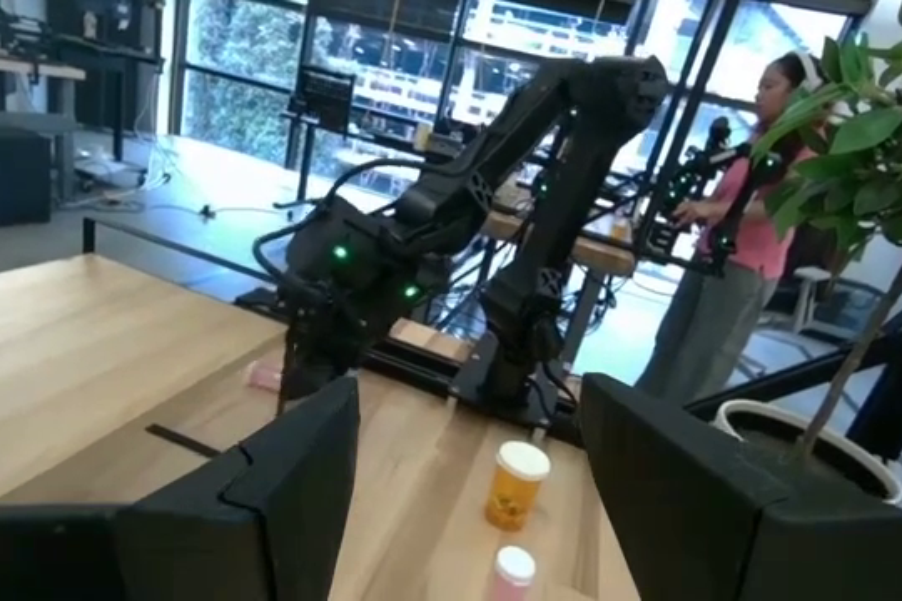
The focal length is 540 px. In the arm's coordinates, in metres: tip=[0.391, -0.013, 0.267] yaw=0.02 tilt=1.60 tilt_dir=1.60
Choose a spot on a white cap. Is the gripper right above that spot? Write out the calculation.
White cap: pixel (523, 459)
Where the gripper would land: below the image
Error right in the image: about 0.130 m
Error up in the image: about 0.302 m
Image right, in the arm's axes = (cos(yaw), sin(yaw)) = (cos(0.02), sin(0.02)) = (1.000, 0.020)
Image up, in the arm's axes = (-sin(yaw), cos(yaw)) = (-0.020, 1.000)
Move = error right * image right + error up * image up = 0.130 * (1.000, 0.020) + 0.302 * (-0.020, 1.000) = (0.124, 0.305) m
Target = tip + move = (0.391, -0.013) + (0.124, 0.305) = (0.515, 0.292) m
Length of the move = sqrt(0.124^2 + 0.305^2) = 0.329 m
Lined up (within 0.02 m)? 0.329 >= 0.02, so no
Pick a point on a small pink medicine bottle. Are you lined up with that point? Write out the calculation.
Small pink medicine bottle: pixel (516, 566)
Where the gripper would land: below the image
Error right in the image: about 0.108 m
Error up in the image: about 0.186 m
Image right, in the arm's axes = (cos(yaw), sin(yaw)) = (cos(0.02), sin(0.02)) = (1.000, 0.020)
Image up, in the arm's axes = (-sin(yaw), cos(yaw)) = (-0.020, 1.000)
Move = error right * image right + error up * image up = 0.108 * (1.000, 0.020) + 0.186 * (-0.020, 1.000) = (0.104, 0.188) m
Target = tip + move = (0.391, -0.013) + (0.104, 0.188) = (0.495, 0.175) m
Length of the move = sqrt(0.104^2 + 0.188^2) = 0.215 m
Lined up (within 0.02 m)? 0.215 >= 0.02, so no
